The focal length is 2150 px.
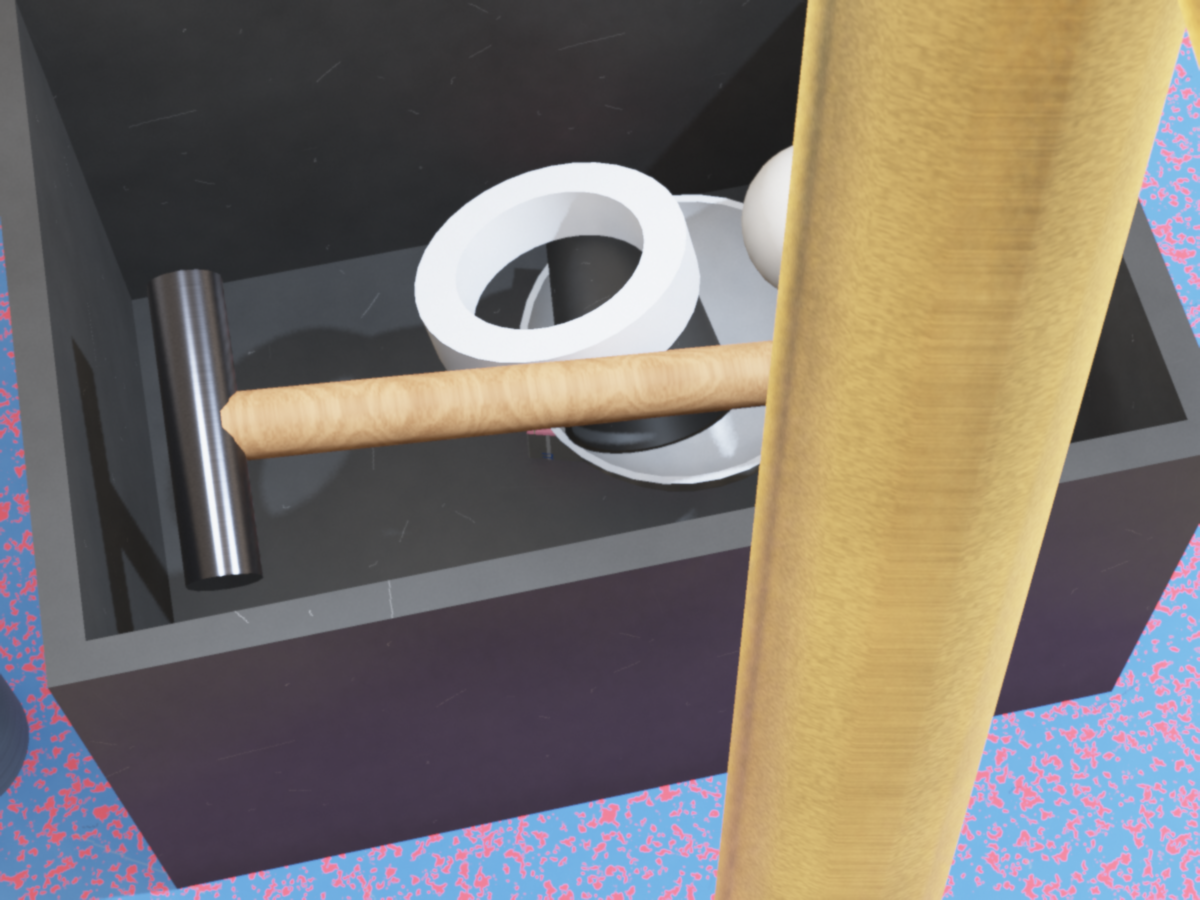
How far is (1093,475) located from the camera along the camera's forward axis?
71.7 cm

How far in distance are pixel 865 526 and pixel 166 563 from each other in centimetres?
58.1

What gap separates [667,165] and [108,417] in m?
0.301

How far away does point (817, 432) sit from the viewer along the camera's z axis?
1.344ft

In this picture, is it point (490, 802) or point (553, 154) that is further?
point (553, 154)

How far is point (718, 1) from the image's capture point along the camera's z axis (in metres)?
0.912

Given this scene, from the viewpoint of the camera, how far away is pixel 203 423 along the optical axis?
2.439 feet

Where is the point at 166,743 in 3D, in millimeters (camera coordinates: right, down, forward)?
(-150, 102, 746)

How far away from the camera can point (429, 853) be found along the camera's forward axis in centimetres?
88.6

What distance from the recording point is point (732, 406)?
0.806 metres

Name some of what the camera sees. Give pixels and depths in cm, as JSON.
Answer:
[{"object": "hammer", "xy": [381, 412], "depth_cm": 76.1}]

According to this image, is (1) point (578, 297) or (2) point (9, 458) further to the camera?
(2) point (9, 458)

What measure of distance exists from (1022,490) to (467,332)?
0.426 meters

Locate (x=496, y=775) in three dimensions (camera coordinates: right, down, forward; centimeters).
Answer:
(-4.1, 12.8, 84.3)

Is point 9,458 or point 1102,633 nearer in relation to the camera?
point 1102,633

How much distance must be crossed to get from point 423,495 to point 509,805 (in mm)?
156

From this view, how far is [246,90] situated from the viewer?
897mm

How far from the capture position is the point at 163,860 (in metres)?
0.847
